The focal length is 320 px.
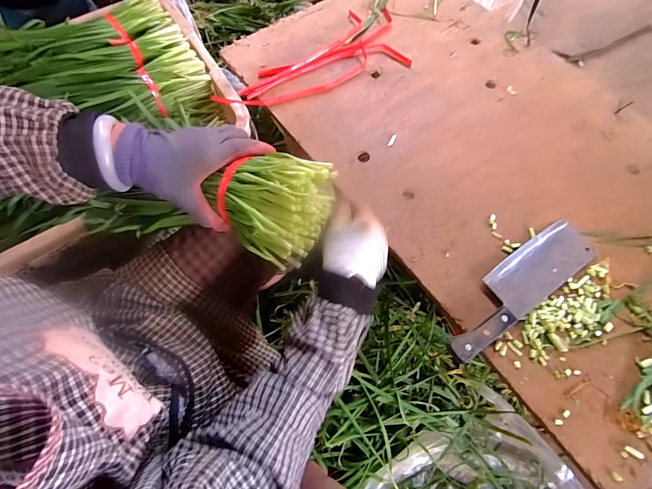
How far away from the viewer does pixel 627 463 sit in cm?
38.1

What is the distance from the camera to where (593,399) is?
40.4 centimetres

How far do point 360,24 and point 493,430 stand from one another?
33.20 inches

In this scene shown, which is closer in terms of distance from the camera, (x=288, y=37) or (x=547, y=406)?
(x=547, y=406)

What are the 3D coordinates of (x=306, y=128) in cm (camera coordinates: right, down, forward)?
(-3.3, -19.9, 55.7)

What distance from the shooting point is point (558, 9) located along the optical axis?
3.967 ft

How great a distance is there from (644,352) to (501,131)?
375mm

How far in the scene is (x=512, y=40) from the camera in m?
0.65

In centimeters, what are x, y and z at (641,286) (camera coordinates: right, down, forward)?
(44.0, 6.0, 45.5)

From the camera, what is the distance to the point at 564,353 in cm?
42.0

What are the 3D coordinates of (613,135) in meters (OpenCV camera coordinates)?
(0.490, -0.185, 0.562)

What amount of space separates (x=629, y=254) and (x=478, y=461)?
1.589 feet

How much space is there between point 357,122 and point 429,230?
231 millimetres

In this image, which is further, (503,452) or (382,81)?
(503,452)

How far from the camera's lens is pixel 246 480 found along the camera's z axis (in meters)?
0.26

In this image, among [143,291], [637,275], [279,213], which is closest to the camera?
[279,213]

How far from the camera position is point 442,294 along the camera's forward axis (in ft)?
1.47

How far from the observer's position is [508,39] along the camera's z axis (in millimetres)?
648

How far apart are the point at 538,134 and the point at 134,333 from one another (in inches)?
26.03

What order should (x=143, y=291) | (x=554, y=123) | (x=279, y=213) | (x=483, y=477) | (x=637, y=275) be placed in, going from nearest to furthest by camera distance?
(x=279, y=213), (x=143, y=291), (x=637, y=275), (x=554, y=123), (x=483, y=477)

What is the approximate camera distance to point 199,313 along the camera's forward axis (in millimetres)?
425

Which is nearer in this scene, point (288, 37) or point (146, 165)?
point (146, 165)

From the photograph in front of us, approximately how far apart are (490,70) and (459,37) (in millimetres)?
105
